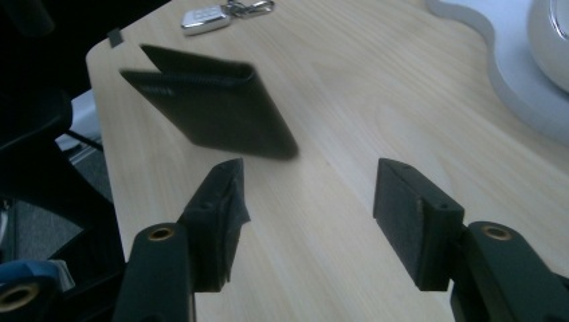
The distance between the lens and the wallet at <215, 106> is 8.1 in.
The range from the camera to the spot at pixel <509, 23> is 9.5 in.
The nearer to the camera, of the spot at pixel <95, 215> and the spot at pixel <412, 132>, is the spot at pixel <412, 132>.
The distance of the wallet at <215, 106> from the spot at pixel <412, 132> is about 6.1 in.
distance from the spot at pixel <196, 196> to the spot at pixel <509, 85> is roughly 9.7 in
